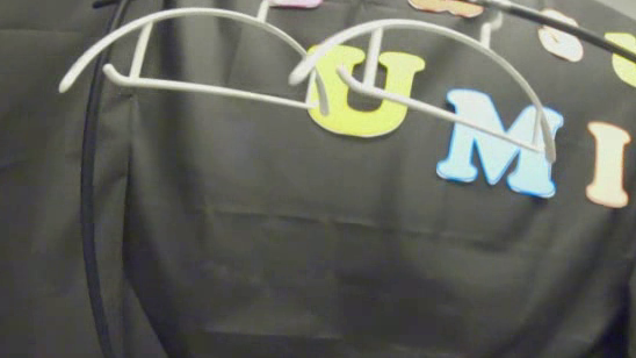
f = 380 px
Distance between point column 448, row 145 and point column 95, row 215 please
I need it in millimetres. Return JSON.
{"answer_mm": 952}
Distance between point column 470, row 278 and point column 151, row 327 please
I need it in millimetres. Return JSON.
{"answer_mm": 988}
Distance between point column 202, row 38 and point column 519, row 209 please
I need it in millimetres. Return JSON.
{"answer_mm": 1053}
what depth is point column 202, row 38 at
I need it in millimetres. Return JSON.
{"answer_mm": 1014}
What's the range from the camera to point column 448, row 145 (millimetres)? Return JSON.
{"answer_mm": 915}
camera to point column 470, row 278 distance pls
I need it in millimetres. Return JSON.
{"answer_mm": 898}
